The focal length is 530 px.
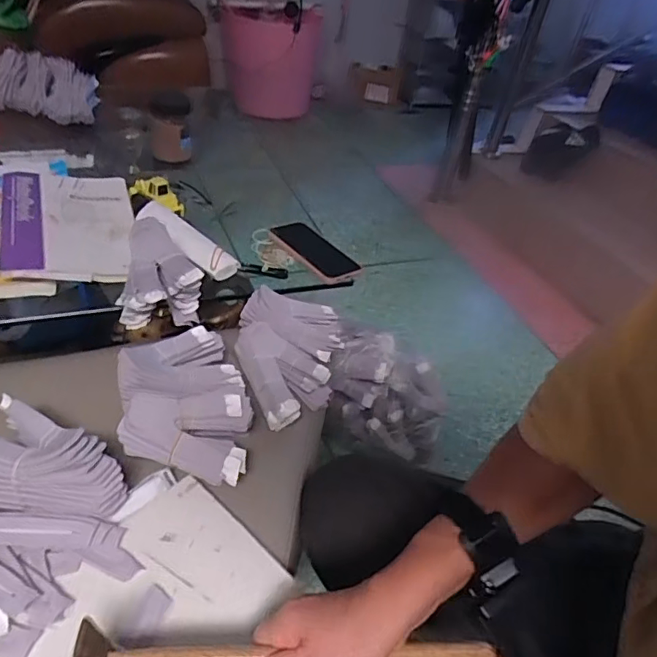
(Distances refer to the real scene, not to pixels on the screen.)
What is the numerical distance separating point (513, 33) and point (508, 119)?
429 millimetres

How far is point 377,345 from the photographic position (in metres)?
0.961

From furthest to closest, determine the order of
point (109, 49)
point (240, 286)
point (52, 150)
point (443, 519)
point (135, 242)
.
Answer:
point (109, 49) → point (52, 150) → point (240, 286) → point (135, 242) → point (443, 519)

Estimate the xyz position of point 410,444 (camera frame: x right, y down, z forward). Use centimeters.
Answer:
(15.2, 21.7, 99.0)

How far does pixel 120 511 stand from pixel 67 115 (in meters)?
0.903

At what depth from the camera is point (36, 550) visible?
1.451 ft

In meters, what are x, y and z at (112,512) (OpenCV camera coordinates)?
(-0.196, 0.167, 0.475)

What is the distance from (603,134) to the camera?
5.752ft

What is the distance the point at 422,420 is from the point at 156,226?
609 millimetres

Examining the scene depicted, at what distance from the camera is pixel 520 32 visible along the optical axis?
1641 millimetres

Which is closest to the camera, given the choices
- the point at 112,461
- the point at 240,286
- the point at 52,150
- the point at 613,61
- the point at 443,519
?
the point at 443,519

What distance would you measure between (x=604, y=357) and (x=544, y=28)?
173.1 cm

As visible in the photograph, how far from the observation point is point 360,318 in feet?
4.538

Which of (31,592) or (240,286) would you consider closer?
(31,592)

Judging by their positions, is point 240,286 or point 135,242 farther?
point 240,286

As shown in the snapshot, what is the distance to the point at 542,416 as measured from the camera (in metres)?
0.369

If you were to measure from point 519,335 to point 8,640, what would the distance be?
4.266ft

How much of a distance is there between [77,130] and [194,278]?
791 millimetres

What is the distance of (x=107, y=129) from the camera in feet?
3.870

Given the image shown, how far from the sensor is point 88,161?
1.258 metres

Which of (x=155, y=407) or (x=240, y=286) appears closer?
(x=155, y=407)

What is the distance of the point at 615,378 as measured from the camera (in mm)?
343

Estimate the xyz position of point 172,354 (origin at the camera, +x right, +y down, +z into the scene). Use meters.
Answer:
(-0.174, 0.030, 0.586)
